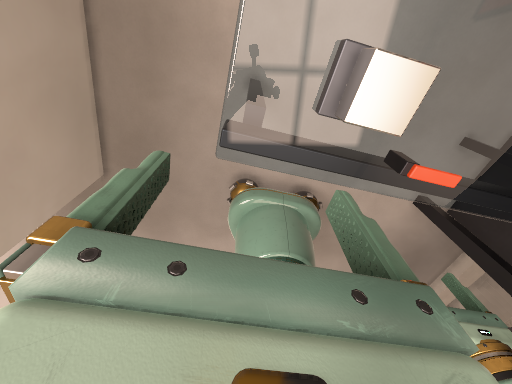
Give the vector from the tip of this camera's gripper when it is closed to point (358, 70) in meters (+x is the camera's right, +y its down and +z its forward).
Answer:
(0.135, -0.154, 0.142)

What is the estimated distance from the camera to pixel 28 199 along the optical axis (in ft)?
2.576

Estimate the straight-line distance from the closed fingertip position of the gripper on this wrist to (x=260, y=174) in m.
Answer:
1.091

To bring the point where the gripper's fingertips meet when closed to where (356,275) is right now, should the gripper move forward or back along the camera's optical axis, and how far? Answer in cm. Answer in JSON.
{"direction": "back", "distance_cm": 8.3}

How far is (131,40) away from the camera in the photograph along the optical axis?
916 mm

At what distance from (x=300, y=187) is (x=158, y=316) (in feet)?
4.161

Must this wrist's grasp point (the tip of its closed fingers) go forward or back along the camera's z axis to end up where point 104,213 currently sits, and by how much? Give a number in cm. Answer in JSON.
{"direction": "back", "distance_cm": 6.9}

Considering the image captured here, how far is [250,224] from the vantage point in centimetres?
96.5

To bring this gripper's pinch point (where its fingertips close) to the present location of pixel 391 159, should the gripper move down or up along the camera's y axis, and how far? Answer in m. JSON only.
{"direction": "up", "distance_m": 0.051}

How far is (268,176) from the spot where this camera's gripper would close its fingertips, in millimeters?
1099

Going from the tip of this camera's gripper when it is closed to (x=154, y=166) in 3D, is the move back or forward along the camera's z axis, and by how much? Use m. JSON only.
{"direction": "back", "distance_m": 0.031}

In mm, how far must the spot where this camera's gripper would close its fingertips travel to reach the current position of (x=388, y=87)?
249

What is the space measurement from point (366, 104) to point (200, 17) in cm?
89.0

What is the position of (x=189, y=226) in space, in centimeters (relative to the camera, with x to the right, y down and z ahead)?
(-42.2, 21.9, 142.8)

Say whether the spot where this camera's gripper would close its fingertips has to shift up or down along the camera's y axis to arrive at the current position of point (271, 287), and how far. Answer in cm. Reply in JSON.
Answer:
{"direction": "down", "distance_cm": 3.0}

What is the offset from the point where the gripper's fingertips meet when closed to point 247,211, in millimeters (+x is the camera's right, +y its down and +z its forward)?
(-38, 96, 896)

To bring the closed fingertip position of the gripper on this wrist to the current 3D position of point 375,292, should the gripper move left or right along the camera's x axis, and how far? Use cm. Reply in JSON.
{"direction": "right", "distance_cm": 3.6}

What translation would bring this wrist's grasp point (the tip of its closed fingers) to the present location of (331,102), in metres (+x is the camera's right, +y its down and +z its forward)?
(0.114, -0.128, 0.183)

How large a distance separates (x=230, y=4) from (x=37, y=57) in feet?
2.219

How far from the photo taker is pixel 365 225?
12.1 centimetres
